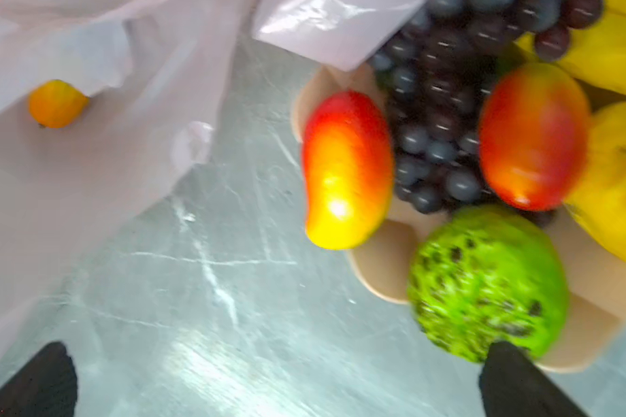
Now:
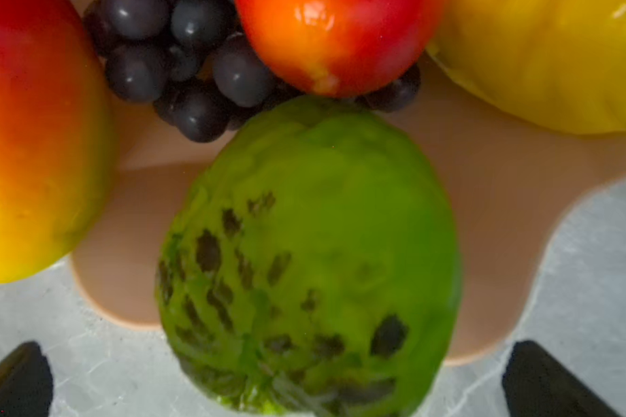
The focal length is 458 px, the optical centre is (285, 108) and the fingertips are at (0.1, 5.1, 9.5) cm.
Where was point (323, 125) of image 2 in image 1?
[512, 218]
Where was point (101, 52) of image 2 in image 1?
[394, 155]
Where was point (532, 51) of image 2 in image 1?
[618, 216]
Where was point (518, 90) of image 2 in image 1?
[610, 234]
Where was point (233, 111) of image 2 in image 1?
[449, 202]
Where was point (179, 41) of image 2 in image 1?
[426, 159]
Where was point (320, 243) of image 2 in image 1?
[510, 263]
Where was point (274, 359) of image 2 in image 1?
[478, 306]
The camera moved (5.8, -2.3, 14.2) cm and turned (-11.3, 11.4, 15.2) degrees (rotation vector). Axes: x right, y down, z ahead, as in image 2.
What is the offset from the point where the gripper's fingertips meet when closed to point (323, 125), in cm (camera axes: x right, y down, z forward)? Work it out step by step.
Match in image 1: (512, 218)
Lens distortion: small
With the camera's turn undone = (512, 218) rotated by (11.3, -11.4, -15.2) degrees = (413, 76)
Parallax in x = 413 - 323 = 90 px
Pixels from centre = 413 - 285 = 128 px
Depth = (focal length * move right - pixels from centre * move ahead) / parallax = (458 * 5.8 - 128 * 14.2) / 90 = (2656.4 - 1817.6) / 90 = 838.8 / 90 = 9.3 cm
Right of the camera = (x - centre x) * depth / focal length = (323 - 285) * 9.3 / 458 = 0.8 cm
Down from the camera = (y - centre y) * depth / focal length = (125 - 108) * 9.3 / 458 = 0.3 cm
Offset = (right, down, depth) - fingertips = (0.8, 0.3, 9.3) - (0.1, 5.1, 9.5) = (0.7, -4.8, -0.2) cm
Between the fingers? no
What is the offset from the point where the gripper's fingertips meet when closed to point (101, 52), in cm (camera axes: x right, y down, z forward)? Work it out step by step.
Match in image 1: (394, 155)
Lens distortion: small
With the camera's turn undone = (394, 155) rotated by (11.3, -11.4, -15.2) degrees = (298, 47)
Parallax in x = 298 - 101 = 197 px
Pixels from centre = 298 - 285 = 13 px
Depth = (focal length * move right - pixels from centre * move ahead) / parallax = (458 * 5.8 - 13 * 14.2) / 197 = (2656.4 - 184.6) / 197 = 2471.8 / 197 = 12.5 cm
Right of the camera = (x - centre x) * depth / focal length = (101 - 285) * 12.5 / 458 = -5.0 cm
Down from the camera = (y - centre y) * depth / focal length = (52 - 108) * 12.5 / 458 = -1.5 cm
Offset = (right, down, depth) - fingertips = (-5.0, -1.5, 12.5) - (0.1, 5.1, 9.5) = (-5.1, -6.6, 3.0) cm
Between the fingers? no
